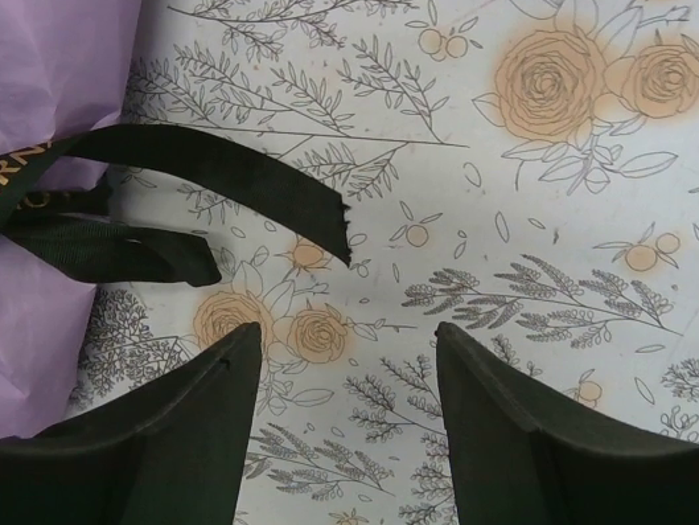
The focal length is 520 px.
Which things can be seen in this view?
purple wrapping, dark ribbon, floral-patterned surface, black gripper fingers
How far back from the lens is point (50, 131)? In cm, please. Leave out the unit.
18.5
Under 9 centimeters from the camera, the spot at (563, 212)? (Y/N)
N
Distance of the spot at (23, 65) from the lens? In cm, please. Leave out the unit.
17.4
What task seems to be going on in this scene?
handling a wrapped item
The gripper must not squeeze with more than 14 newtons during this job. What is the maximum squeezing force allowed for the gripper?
The gripper may squeeze with at most 14 newtons.
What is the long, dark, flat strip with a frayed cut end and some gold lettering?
a ribbon
